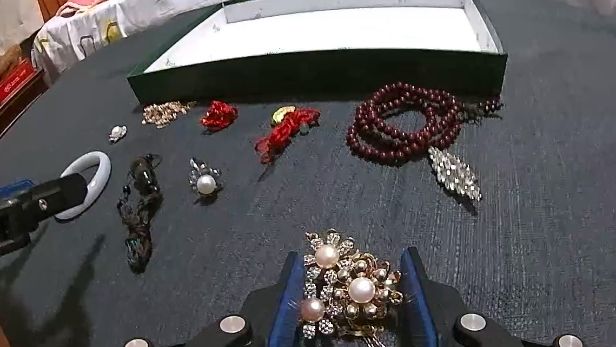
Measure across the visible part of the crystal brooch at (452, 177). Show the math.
Physical span ~ 1.7 cm
Edges: (445, 190), (462, 161)
Apparent span = sqrt((462 - 445)**2 + (190 - 161)**2) = 34 px
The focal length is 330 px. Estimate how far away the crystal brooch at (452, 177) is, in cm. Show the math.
Distance = focal length * physical span / apparent span = 330 * 1.7 / 34 = 16.5 cm
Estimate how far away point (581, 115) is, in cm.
19.7
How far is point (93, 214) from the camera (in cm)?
18.2
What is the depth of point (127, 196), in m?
0.190
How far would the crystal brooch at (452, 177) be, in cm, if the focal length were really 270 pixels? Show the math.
Distance = focal length * physical span / apparent span = 270 * 1.7 / 34 = 13.5 cm
